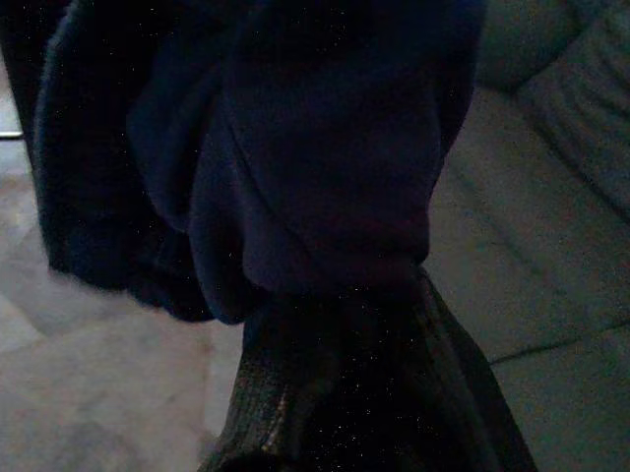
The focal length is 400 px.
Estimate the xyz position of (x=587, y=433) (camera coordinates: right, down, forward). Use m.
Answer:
(0.244, 0.179, 0.354)

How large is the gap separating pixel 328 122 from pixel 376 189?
12mm

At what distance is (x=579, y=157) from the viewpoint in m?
0.685

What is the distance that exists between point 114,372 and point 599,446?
675 millimetres

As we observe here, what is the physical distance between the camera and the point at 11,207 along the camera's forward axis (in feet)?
2.753

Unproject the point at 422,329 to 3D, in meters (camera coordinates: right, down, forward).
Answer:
(0.017, 0.015, 0.062)

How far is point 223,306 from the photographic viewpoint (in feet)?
0.249

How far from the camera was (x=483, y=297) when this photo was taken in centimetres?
41.7

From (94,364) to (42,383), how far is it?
74 millimetres

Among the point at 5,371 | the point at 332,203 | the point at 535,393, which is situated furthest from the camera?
the point at 5,371

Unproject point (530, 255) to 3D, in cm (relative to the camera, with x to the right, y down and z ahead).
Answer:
(26.9, 2.7, 49.1)

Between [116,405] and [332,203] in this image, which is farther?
[116,405]

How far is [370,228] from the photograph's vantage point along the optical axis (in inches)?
2.40

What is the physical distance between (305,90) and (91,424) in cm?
72.9

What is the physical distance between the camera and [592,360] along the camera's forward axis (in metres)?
0.411

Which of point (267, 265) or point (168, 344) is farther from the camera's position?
point (168, 344)

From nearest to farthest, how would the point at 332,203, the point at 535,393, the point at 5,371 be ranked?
the point at 332,203 → the point at 535,393 → the point at 5,371

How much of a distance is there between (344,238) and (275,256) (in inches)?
0.43

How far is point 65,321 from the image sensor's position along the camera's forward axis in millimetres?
707

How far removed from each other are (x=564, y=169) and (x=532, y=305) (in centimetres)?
36.0

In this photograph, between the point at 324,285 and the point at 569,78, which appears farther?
the point at 569,78

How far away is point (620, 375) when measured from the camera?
0.412 metres

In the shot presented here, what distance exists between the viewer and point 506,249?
474mm
